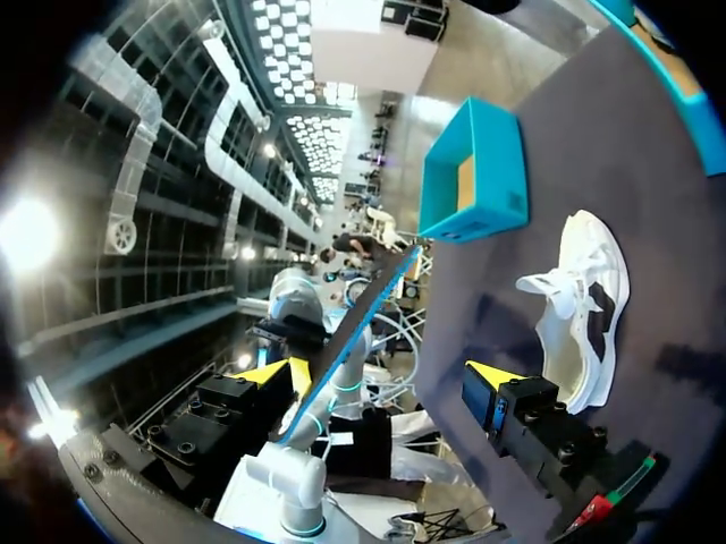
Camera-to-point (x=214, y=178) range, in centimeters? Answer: Around 457 centimeters.
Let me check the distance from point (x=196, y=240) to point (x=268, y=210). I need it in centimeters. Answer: Around 272 centimeters.
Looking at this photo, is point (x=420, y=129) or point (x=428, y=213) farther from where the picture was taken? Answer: Point (x=420, y=129).
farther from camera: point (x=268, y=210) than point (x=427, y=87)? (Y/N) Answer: Y.
